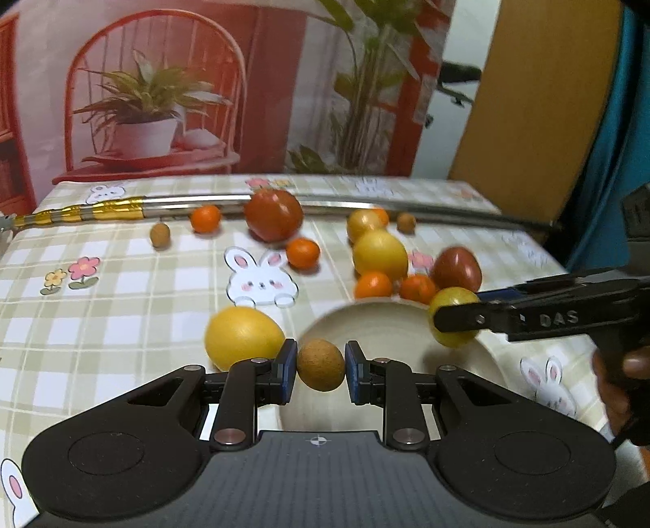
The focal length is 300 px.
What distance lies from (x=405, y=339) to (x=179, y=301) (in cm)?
20.8

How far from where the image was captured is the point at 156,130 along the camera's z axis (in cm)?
51.9

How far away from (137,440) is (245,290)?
9.32 inches

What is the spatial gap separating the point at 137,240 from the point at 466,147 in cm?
71.3

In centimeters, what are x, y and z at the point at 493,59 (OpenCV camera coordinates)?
(40.1, -49.2, 47.5)

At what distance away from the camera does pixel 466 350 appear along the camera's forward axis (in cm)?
24.8

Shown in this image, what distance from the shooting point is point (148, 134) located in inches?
20.40

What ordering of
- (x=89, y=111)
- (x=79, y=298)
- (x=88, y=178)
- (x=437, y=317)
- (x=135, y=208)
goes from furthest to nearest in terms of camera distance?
(x=88, y=178)
(x=89, y=111)
(x=135, y=208)
(x=79, y=298)
(x=437, y=317)

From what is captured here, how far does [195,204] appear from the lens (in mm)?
353

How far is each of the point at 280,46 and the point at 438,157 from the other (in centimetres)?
74.9

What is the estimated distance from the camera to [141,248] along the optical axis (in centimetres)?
30.1

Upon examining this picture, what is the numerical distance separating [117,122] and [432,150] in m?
1.01

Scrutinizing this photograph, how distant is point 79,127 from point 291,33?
0.49 m

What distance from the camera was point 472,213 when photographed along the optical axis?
0.47 metres

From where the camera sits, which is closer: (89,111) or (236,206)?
(236,206)

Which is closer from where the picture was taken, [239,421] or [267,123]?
[239,421]

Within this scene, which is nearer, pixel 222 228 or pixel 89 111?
pixel 222 228

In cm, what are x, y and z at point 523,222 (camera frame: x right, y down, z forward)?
(41.9, -10.6, 51.2)

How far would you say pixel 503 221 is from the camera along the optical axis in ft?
1.62

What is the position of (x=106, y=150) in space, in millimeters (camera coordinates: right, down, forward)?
(-458, -266, 494)

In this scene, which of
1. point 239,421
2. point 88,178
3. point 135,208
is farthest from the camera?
point 88,178

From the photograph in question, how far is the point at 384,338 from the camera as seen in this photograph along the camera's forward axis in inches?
10.11

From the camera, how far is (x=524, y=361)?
265 mm
